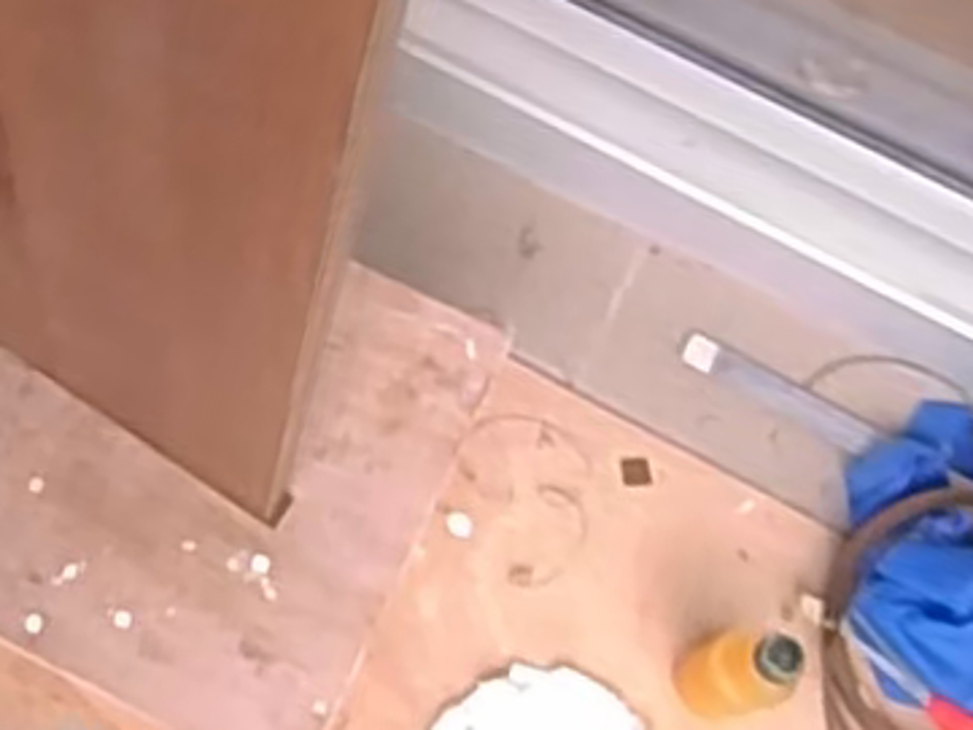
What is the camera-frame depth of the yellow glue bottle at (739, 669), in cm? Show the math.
Edges: (674, 689), (804, 653)
Actual span parallel to the image plane ≈ 9.6 cm
Span in pixels = sqrt((804 - 674)^2 + (689 - 653)^2) = 135 px
Focal length ≈ 1580 px
Distance from the camera = focal length * actual span / span in pixels = 1580 * 9.6 / 135 = 112.4 cm
